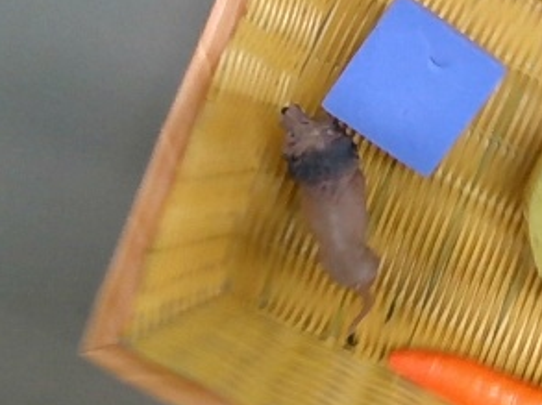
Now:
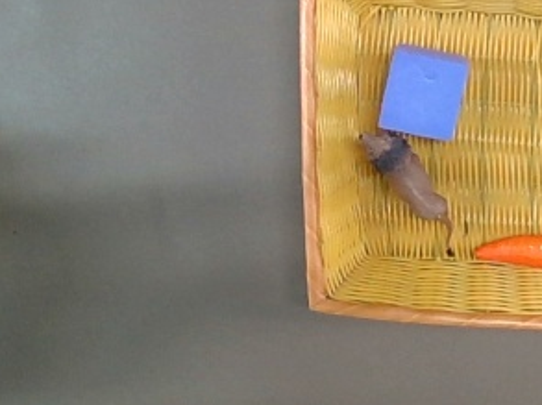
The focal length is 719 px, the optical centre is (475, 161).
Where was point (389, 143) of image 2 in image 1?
[327, 140]
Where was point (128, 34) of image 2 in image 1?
out of view
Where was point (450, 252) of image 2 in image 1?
[352, 339]
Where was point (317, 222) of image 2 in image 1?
[155, 217]
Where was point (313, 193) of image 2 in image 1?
[169, 167]
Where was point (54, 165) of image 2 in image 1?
out of view
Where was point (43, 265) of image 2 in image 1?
out of view
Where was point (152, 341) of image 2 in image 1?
out of view
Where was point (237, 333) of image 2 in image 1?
out of view
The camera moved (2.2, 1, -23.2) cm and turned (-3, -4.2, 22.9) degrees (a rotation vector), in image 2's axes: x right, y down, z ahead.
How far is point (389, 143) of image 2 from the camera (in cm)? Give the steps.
Match in image 1: (327, 140)
Lens distortion: small
Corrected for the turn = (327, 140) rotated by (3, 4.2, -22.9) degrees = (376, 152)
Parallax in x = 376 - 389 = -13 px
Pixels from centre = 376 - 475 = -99 px
Depth = (focal length × move right - pixels from centre × move ahead) / parallax = (719 × 2.2 - (-99) × (-23.2)) / (-13) = (1581.8 - 2296.8) / (-13) = -715 / (-13) = 55.0 cm
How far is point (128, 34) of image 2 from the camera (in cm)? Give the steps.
Match in image 1: out of view, so can't triangulate
Depth ≈ 62.0 cm
